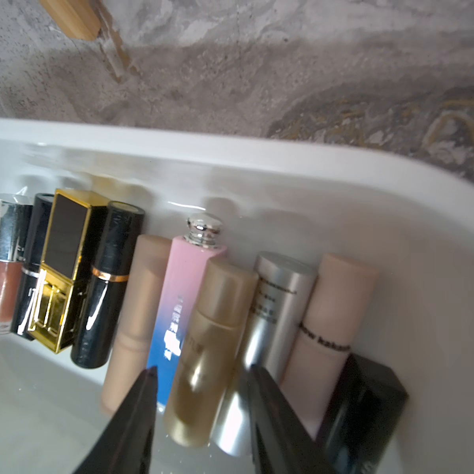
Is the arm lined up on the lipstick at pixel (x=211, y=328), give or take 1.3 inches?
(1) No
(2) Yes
2
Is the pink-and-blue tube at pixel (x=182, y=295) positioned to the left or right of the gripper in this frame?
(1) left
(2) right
1
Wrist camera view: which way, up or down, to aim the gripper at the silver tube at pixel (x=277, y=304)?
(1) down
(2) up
2
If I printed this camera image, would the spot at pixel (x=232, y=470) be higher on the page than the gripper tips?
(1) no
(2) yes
1
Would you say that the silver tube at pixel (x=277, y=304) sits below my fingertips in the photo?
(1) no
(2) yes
1
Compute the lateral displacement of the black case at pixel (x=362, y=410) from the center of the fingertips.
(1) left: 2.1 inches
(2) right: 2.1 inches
2
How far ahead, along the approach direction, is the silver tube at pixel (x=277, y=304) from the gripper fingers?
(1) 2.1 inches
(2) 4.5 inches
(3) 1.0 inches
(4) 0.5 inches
4
